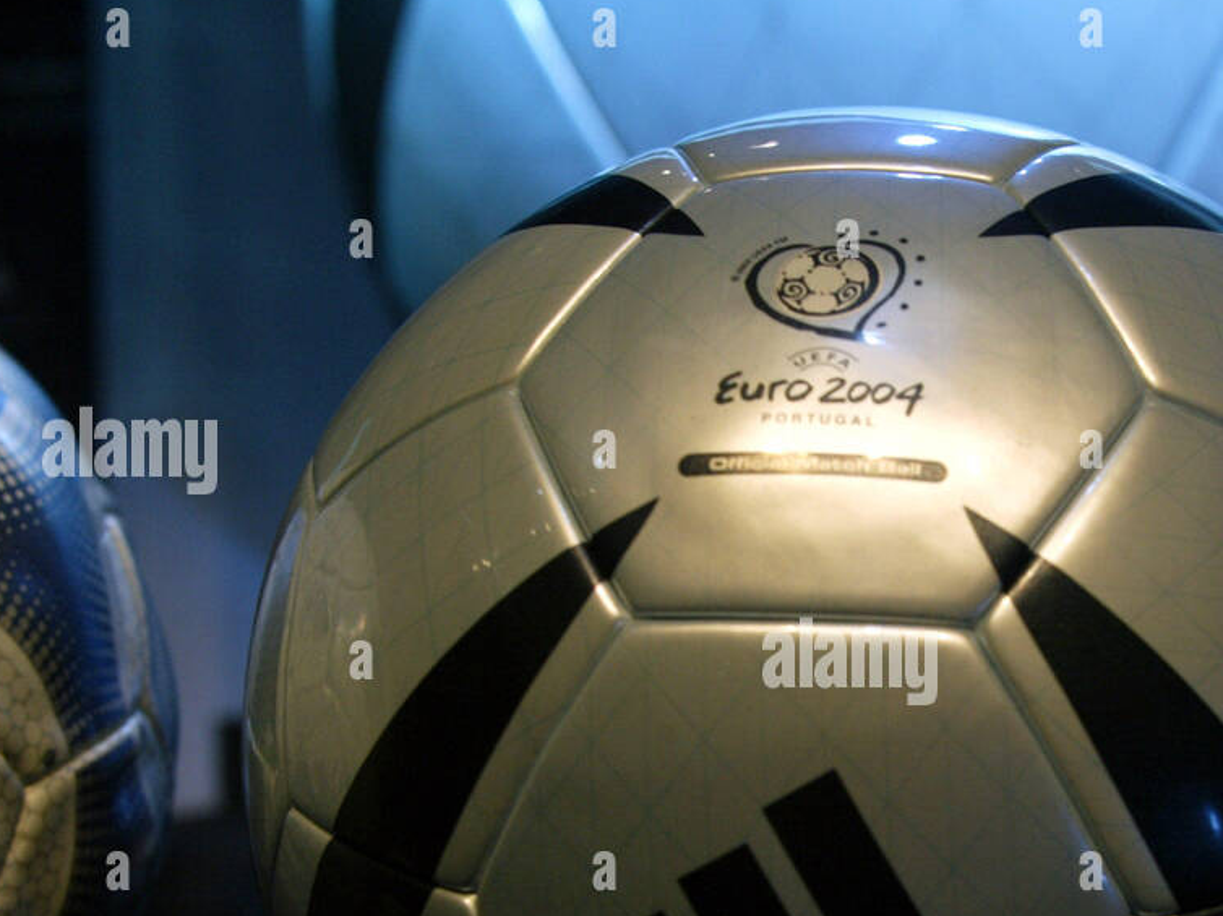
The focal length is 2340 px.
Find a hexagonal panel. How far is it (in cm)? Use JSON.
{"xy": [793, 911], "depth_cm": 37.3}
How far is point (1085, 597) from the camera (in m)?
0.377
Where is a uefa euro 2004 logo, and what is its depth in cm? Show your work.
Position in the image: (826, 286)
Edges: (746, 287), (899, 282)
Span in pixels = √((899 - 746)² + (287 - 282)²) = 153 px
Actual span ≈ 2.6 cm
Distance = focal length · actual span / span in pixels = 2340 · 2.6 / 153 = 39.8 cm
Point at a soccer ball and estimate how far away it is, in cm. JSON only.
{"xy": [878, 743], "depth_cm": 37.0}
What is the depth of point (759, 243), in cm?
41.0
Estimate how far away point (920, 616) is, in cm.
37.3
